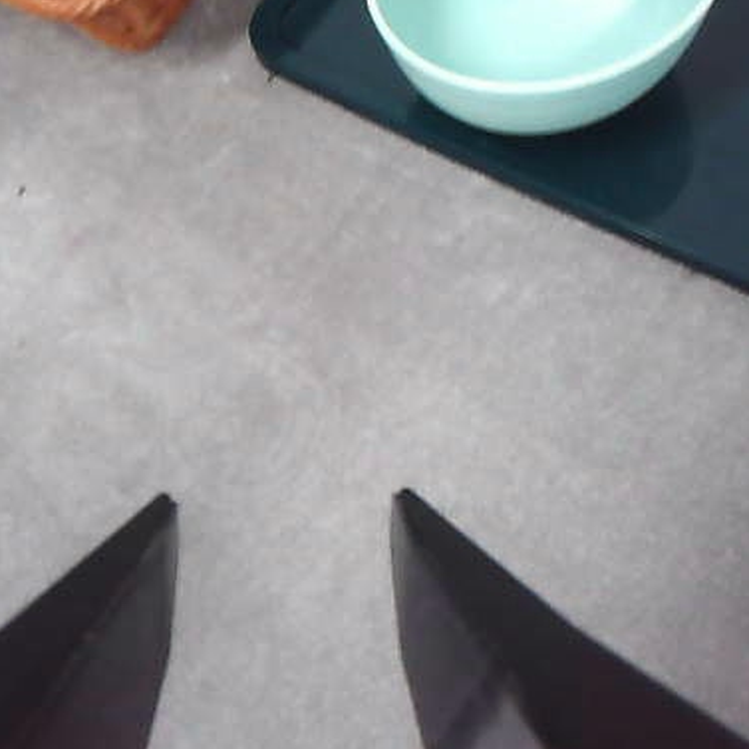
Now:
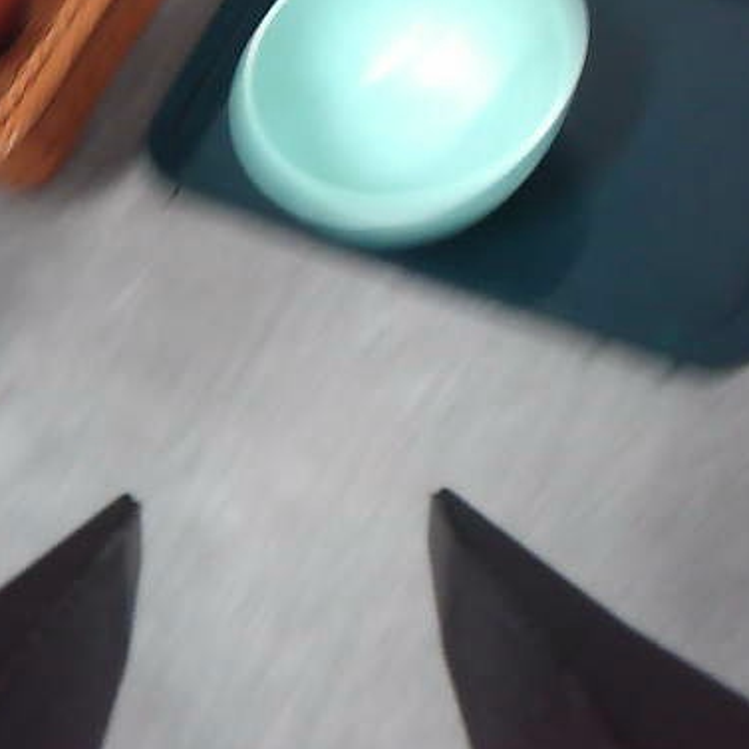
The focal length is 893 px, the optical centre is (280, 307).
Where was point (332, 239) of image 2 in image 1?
[431, 135]
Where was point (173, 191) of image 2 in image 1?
[270, 76]
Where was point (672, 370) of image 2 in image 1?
out of view
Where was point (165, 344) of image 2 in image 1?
[247, 214]
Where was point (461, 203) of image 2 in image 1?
[583, 95]
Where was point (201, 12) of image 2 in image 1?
out of view
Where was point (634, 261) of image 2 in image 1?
[741, 192]
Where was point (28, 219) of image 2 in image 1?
[126, 79]
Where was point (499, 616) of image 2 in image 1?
on the gripper
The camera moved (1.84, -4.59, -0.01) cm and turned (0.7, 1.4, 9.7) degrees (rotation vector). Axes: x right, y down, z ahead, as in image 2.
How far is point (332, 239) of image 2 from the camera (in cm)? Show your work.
Same point in image 1: (431, 135)
Lens distortion: small
Without the rotation = (431, 135) rotated by (-0.7, -1.4, -9.7) degrees = (378, 126)
Disparity in y = 126 - 239 = -113 px
Pixels from centre = 126 - 307 = -181 px
Depth = (focal length · move down - pixels from centre · move ahead) / disparity = (893 · (-4.59) - (-181) · (-0.01)) / (-113) = (-4098.87 - 1.81) / (-113) = -4100.68 / (-113) = 36.3 cm
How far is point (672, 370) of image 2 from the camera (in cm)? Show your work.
Same point in image 1: out of view, so can't triangulate
Estimated depth ≈ 30.4 cm
